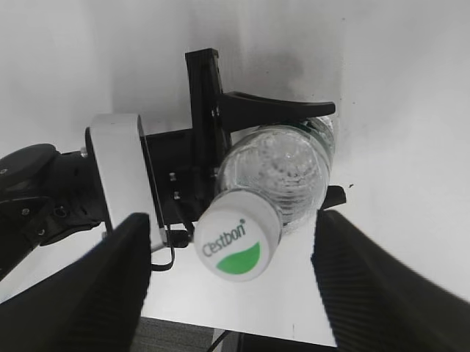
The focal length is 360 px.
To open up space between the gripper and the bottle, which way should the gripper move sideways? left
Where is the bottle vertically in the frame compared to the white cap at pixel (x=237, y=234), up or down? up
